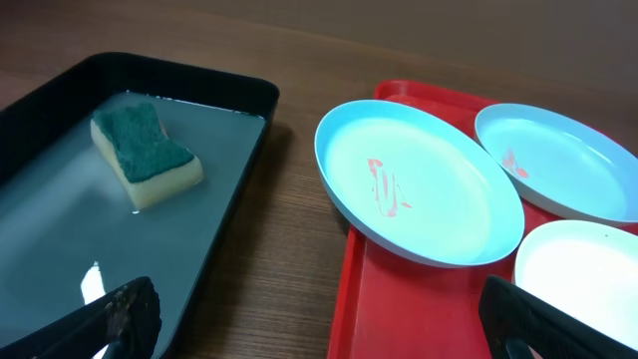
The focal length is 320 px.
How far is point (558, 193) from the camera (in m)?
0.32
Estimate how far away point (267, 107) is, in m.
0.33
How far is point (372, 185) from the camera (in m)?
0.27
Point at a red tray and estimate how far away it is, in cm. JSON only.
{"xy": [406, 310], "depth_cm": 21.1}
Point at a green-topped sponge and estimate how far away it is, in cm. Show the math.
Location: (156, 166)
Opposite edges: (113, 168), (165, 135)
Apparent span = sqrt((165 - 113)**2 + (168 - 135)**2) = 62 px
Physical span ~ 4.4 cm
Distance = focal length * physical span / apparent span = 320 * 4.4 / 62 = 22.7 cm
